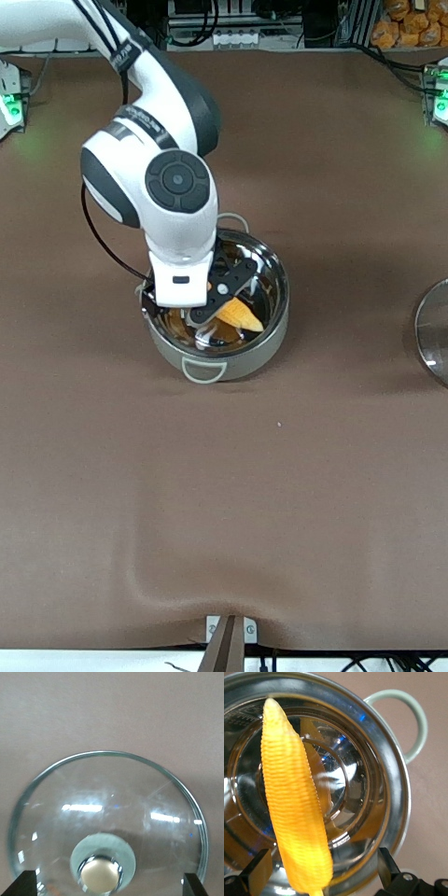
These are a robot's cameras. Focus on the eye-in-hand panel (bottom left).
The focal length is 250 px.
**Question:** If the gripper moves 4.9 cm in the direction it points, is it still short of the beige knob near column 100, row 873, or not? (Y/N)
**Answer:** Y

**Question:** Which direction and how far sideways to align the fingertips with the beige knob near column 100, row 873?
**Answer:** 0.015 m to the left

